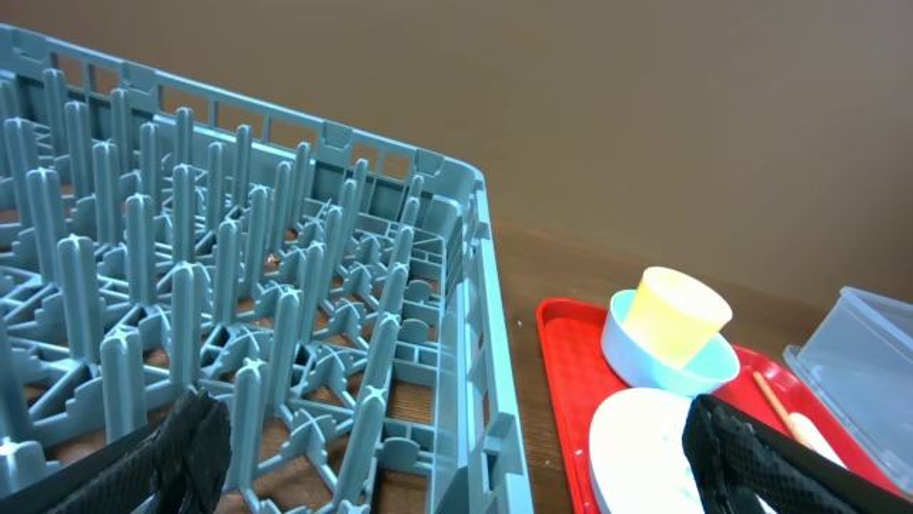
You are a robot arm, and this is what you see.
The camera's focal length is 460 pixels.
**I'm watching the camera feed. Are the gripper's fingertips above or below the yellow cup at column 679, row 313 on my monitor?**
The gripper's fingertips appear below the yellow cup at column 679, row 313 in the photo.

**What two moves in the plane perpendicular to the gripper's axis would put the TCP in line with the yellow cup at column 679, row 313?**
Move the gripper 177 mm right and 129 mm down.

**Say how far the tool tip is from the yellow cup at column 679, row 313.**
About 326 mm.

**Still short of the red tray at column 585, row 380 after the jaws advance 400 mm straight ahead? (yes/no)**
no

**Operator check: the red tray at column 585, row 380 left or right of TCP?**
Right, no doubt.

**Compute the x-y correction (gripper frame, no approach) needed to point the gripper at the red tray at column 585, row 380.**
In gripper coordinates, pointing the fingers straight at the red tray at column 585, row 380 calls for a shift of 110 mm right and 196 mm down.

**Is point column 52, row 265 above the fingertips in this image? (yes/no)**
Yes.

